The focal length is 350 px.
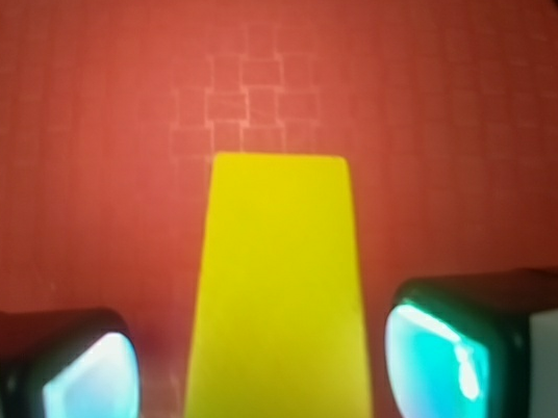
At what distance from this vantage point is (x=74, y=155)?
7.9 centimetres

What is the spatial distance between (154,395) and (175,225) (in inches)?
1.52

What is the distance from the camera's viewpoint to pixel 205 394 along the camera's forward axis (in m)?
0.058

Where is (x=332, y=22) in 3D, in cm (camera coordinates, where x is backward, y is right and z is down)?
(-8.5, 1.3, -4.7)

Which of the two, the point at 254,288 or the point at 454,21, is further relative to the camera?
the point at 454,21

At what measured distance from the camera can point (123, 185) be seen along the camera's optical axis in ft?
0.257

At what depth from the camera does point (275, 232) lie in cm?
6.9

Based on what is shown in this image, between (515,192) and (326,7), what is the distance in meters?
0.065

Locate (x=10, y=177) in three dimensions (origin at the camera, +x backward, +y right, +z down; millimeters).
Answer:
(-78, -65, -8)

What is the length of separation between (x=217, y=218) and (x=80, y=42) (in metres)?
0.059

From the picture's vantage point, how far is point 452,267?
0.080 meters

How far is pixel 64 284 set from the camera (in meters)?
0.076

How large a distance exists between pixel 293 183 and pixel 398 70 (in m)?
0.041

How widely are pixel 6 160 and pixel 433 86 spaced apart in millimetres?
106

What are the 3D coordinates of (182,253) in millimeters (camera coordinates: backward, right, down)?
(-77, -22, 10)

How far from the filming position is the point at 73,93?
80 mm

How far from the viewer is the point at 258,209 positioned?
70 mm

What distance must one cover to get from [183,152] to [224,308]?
0.038m

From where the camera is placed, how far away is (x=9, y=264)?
2.97 inches
